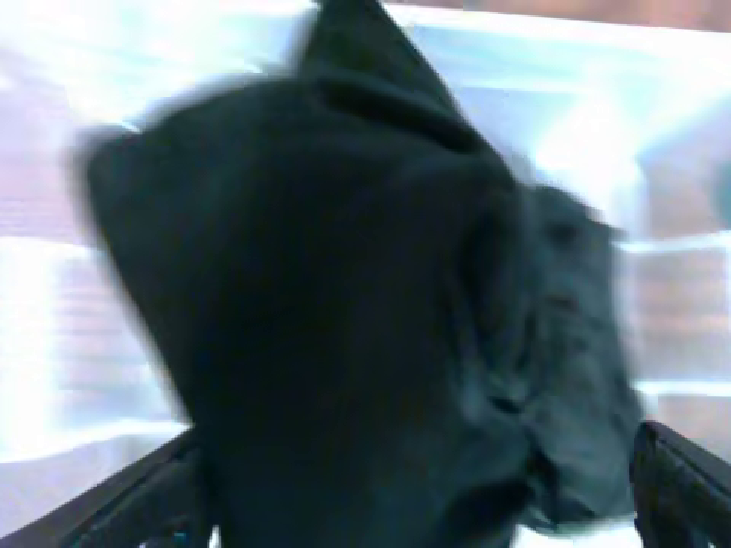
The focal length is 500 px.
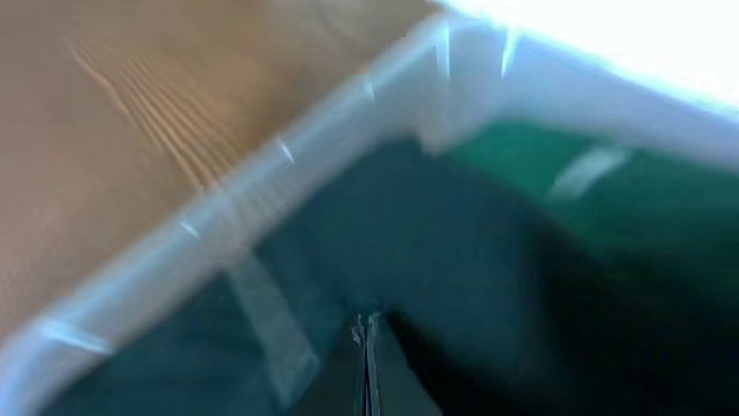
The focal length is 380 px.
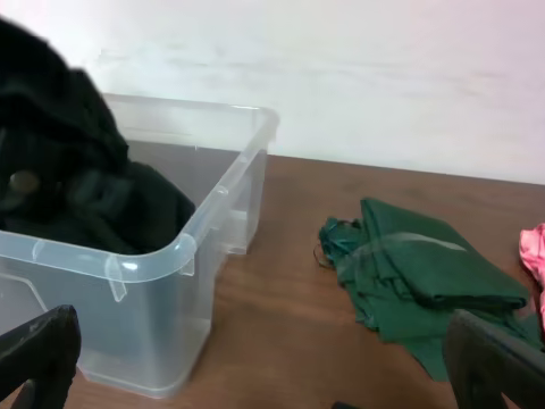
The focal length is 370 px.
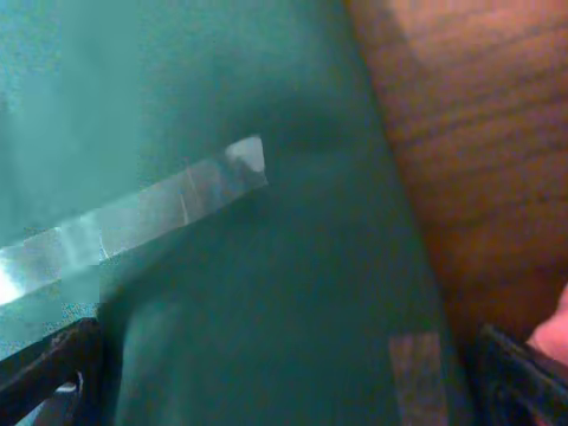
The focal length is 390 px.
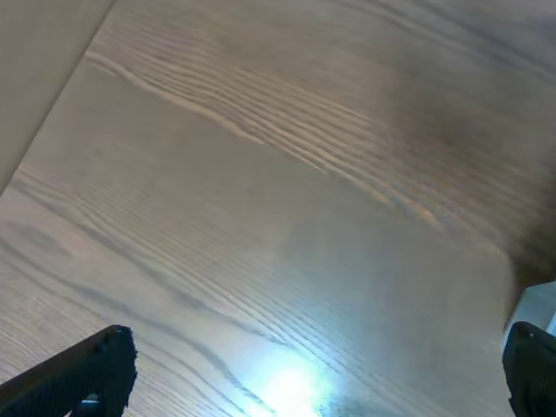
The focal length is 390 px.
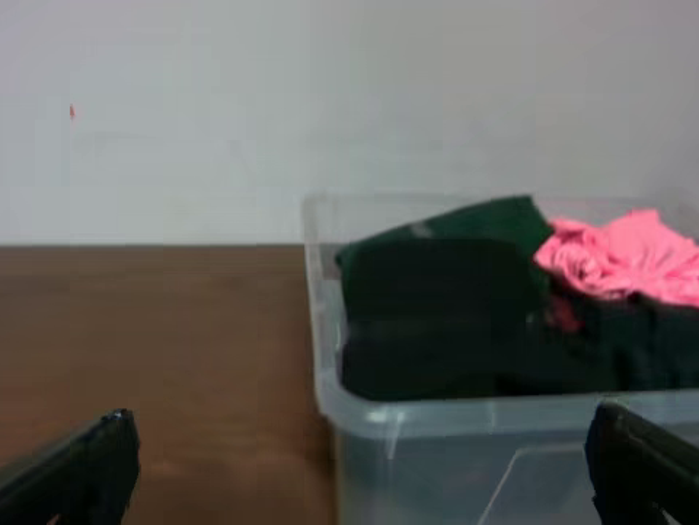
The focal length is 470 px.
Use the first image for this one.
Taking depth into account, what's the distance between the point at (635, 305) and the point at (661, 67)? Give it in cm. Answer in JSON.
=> {"estimate_cm": 16.7}
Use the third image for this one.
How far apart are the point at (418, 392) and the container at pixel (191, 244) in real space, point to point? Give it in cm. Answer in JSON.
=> {"estimate_cm": 20.3}
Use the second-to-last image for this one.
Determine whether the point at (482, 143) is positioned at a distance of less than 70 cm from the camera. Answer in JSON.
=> {"estimate": true}
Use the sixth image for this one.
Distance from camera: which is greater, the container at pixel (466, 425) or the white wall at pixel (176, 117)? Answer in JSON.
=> {"estimate": "white wall"}
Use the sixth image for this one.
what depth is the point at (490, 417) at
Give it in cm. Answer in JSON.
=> {"estimate_cm": 20.0}
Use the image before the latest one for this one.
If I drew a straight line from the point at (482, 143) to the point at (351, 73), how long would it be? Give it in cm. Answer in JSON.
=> {"estimate_cm": 16.5}
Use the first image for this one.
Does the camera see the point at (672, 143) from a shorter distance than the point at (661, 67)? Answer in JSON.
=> {"estimate": false}
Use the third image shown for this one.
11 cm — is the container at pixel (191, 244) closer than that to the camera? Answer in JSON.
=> {"estimate": false}
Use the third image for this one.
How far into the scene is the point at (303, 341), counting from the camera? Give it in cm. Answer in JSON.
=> {"estimate_cm": 30.2}
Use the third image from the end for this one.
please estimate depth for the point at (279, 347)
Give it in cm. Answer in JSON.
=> {"estimate_cm": 9.0}
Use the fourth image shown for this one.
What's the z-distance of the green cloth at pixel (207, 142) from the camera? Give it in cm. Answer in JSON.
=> {"estimate_cm": 9.7}
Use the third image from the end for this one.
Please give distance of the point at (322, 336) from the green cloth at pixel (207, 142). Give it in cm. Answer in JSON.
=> {"estimate_cm": 5.5}
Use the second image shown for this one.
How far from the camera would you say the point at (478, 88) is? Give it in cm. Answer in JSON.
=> {"estimate_cm": 21.9}
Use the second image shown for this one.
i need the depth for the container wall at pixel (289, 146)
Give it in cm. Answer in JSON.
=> {"estimate_cm": 16.4}
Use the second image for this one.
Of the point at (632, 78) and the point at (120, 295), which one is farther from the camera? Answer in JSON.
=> {"estimate": "point at (632, 78)"}
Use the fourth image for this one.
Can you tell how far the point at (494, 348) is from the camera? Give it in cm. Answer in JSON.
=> {"estimate_cm": 8.6}
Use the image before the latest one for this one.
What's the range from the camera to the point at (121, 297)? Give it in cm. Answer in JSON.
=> {"estimate_cm": 46.7}
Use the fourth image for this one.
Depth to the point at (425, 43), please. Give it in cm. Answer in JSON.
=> {"estimate_cm": 10.1}
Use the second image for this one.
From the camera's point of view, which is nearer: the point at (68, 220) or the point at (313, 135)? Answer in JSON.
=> {"estimate": "point at (313, 135)"}
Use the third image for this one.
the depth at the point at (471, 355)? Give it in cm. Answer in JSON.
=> {"estimate_cm": 8.5}
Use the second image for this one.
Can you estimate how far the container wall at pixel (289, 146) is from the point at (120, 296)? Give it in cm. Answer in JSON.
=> {"estimate_cm": 8.8}
